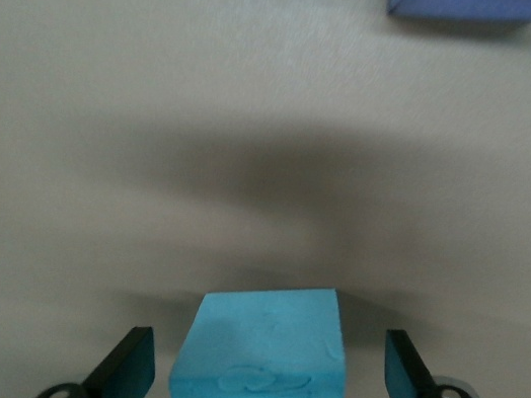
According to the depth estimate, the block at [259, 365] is 135 mm from the camera.
